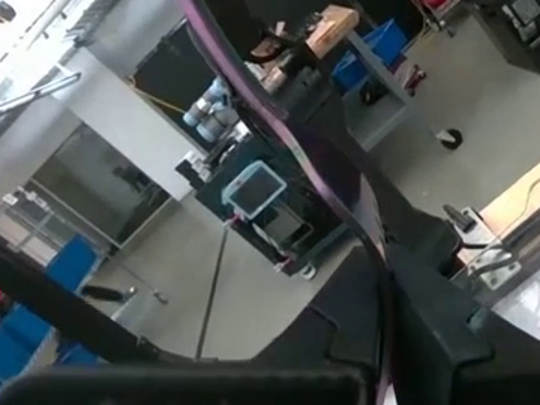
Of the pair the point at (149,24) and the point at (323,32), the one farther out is the point at (149,24).
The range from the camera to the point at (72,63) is 4.8 m.
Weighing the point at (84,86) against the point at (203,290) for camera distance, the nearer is the point at (203,290).
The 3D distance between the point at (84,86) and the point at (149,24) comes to 0.9 m.
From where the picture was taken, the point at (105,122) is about 4.9 m away.
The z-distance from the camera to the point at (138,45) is 4.7 m.
